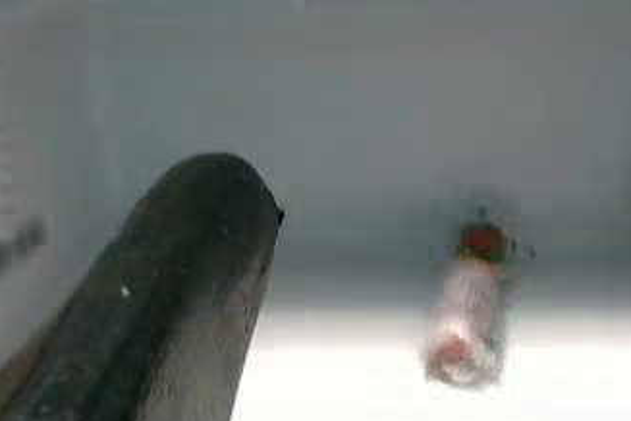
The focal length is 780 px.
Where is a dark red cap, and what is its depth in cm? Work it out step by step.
Position in the image: (483, 242)
Edge pixels: (461, 233), (505, 248)
Span in the image = sqrt((505 - 461)^2 + (248 - 233)^2) = 46 px
Physical span: about 2.7 cm
Distance from the camera = focal length * physical span / span in the image = 780 * 2.7 / 46 = 45.8 cm
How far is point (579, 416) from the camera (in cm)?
34.2
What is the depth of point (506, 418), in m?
0.34
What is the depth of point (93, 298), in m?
0.07
